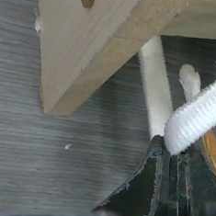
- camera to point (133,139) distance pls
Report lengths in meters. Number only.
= 0.232
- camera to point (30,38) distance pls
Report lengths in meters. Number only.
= 0.227
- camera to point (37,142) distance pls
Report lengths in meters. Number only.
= 0.216
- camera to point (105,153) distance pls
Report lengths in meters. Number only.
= 0.225
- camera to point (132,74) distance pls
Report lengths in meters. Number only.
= 0.241
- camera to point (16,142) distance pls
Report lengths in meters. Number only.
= 0.213
